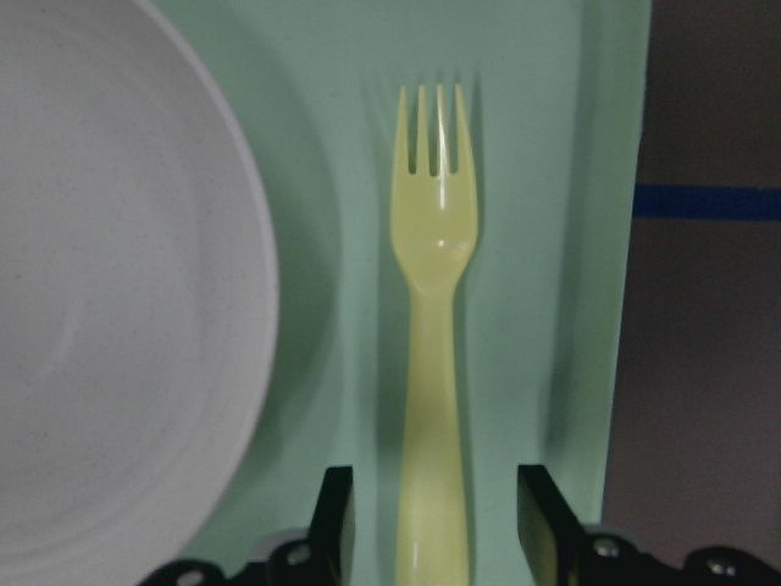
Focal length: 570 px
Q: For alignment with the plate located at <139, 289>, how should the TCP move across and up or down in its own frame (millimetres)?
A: Left by 93 millimetres; up by 57 millimetres
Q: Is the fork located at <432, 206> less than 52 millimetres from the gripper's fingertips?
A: No
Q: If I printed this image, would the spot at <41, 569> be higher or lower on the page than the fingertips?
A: Lower
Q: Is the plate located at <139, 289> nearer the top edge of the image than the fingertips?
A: Yes
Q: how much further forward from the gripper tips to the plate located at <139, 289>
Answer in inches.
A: About 1.0 inches
